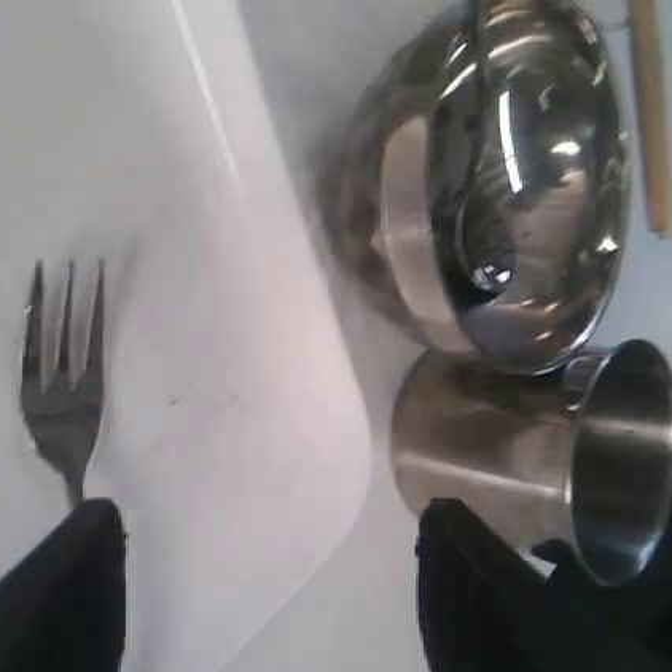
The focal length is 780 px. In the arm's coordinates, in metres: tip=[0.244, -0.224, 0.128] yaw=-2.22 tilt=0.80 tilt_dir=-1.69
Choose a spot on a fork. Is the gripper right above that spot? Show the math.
Fork: pixel (66, 384)
Going straight down, the gripper lands at: (7, 480)
Error right in the picture ≈ 0.014 m
Error up in the picture ≈ 0.023 m
Picture right, in the arm's axes = (cos(yaw), sin(yaw)) = (cos(-2.22), sin(-2.22)) = (-0.605, -0.797)
Picture up, in the arm's axes = (-sin(yaw), cos(yaw)) = (0.797, -0.605)
Move = error right × picture right + error up × picture up = 0.014 × (-0.605, -0.797) + 0.023 × (0.797, -0.605) = (0.010, -0.025) m
Goal = tip + move = (0.244, -0.224) + (0.010, -0.025) = (0.254, -0.249) m
Distance to move = √(0.010² + (-0.025)²) = 0.027 m
Lined up (within 0.02 m)? 0.027 ≥ 0.02, so no
